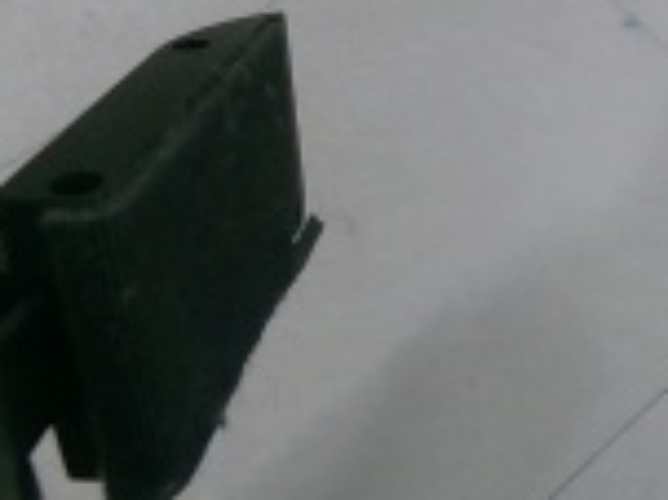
the surface at (586, 285) depth from viewpoint	5.6 inches
the surface at (581, 2) depth estimate	6.4 inches
the surface at (506, 33) depth (from camera)	6.3 inches
